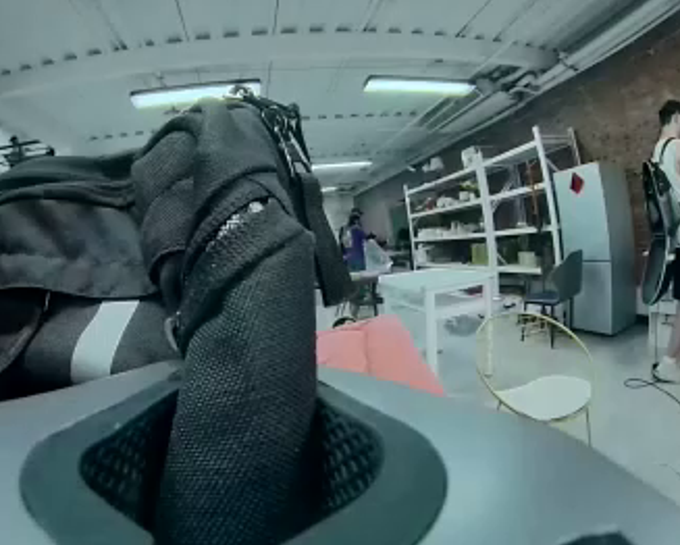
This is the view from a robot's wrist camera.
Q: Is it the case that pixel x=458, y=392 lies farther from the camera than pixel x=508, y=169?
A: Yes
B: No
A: B: No
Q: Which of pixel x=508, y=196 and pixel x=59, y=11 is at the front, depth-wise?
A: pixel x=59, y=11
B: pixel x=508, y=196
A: A: pixel x=59, y=11
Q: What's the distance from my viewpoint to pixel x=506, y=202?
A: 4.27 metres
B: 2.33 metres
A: A: 4.27 metres
